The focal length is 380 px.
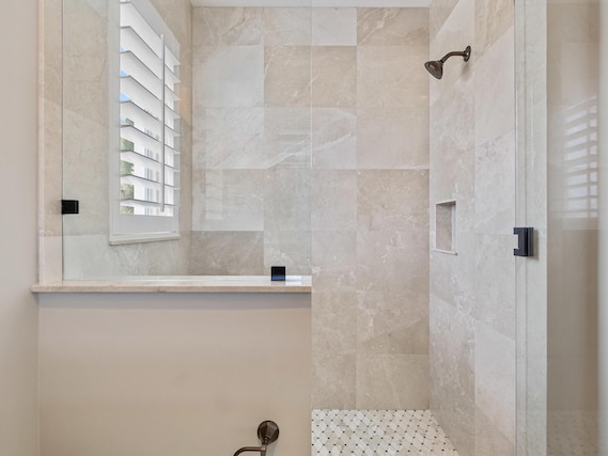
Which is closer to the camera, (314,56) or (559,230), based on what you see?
(559,230)

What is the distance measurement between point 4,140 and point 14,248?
277 mm

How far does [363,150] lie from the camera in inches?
80.5

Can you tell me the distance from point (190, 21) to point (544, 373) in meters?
1.69

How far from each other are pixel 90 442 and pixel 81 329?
0.31 metres

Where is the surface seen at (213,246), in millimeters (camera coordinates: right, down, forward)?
(-329, 66, 1375)

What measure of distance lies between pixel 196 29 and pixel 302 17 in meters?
0.41

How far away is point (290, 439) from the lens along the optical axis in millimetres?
1028

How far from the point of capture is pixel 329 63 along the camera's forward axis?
6.71 ft

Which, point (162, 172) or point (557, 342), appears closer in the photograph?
point (557, 342)

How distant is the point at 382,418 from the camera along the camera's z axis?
1.98 metres

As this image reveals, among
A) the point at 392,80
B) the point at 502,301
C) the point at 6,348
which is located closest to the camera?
the point at 6,348

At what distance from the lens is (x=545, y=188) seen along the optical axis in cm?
104

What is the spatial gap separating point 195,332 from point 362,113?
1.48m

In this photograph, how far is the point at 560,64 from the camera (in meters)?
0.98

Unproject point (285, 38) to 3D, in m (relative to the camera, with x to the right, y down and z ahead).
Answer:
(-0.07, -0.70, 1.41)

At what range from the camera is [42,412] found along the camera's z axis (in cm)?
107

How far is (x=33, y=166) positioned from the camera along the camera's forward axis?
1.07m

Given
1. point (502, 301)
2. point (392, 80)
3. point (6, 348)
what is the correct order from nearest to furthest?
point (6, 348) < point (502, 301) < point (392, 80)

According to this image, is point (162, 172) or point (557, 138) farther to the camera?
point (162, 172)

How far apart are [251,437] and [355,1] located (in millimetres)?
2063

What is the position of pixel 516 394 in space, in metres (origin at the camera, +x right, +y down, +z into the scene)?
(0.66, 0.52, 1.18)

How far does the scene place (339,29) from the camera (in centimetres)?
205
